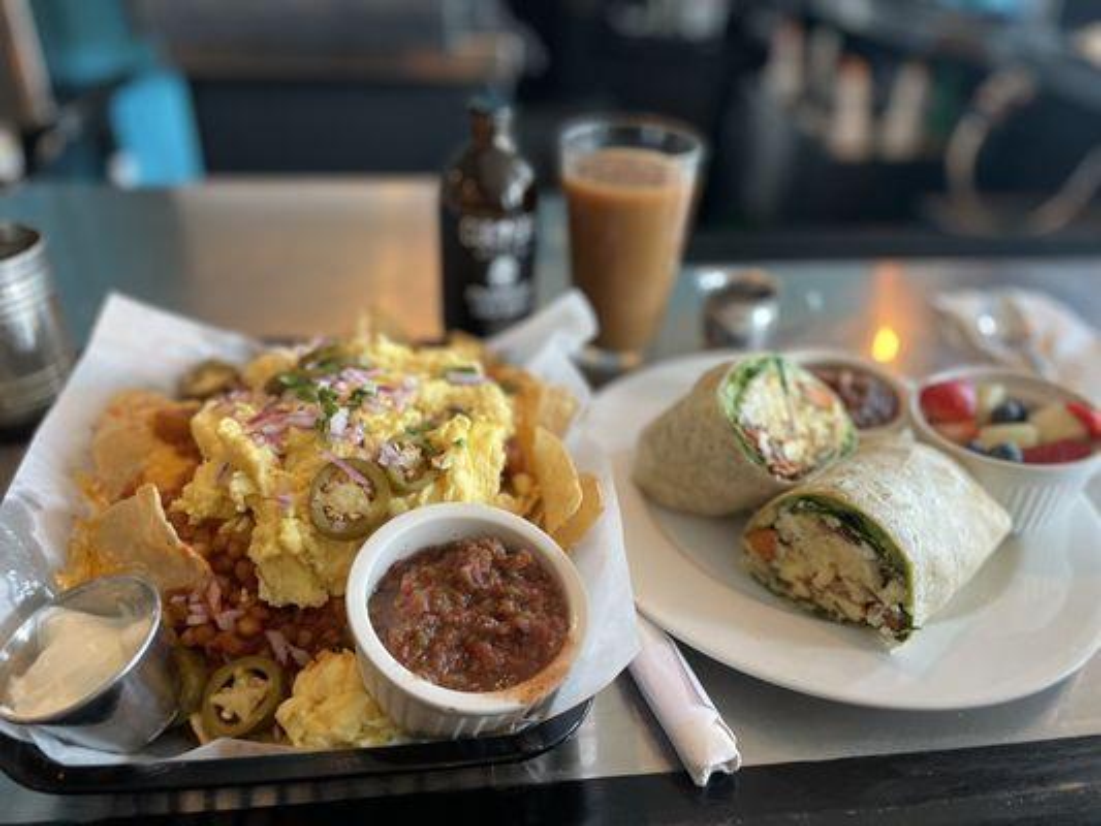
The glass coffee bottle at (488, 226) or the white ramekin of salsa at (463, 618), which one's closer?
The white ramekin of salsa.
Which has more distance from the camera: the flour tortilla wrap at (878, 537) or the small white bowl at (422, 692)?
The flour tortilla wrap.
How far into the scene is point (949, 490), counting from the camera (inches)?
21.2 inches.
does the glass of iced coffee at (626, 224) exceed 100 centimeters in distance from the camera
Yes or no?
No.
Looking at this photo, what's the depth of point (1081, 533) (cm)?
57.1 centimeters.
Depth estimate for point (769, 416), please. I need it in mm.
574 millimeters.
